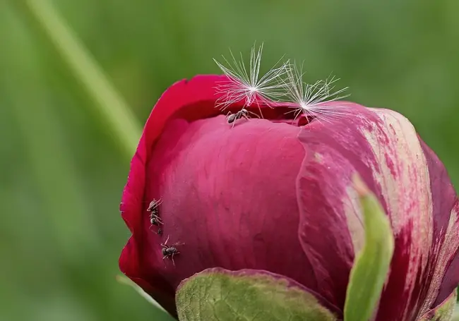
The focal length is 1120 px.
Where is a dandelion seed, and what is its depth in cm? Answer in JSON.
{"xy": [250, 82], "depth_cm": 15.9}
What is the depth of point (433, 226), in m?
0.146
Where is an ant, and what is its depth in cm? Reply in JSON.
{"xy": [239, 116], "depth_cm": 15.0}
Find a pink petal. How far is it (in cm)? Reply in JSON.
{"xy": [227, 198], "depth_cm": 14.2}
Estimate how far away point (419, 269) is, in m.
0.143
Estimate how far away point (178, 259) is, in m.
0.149
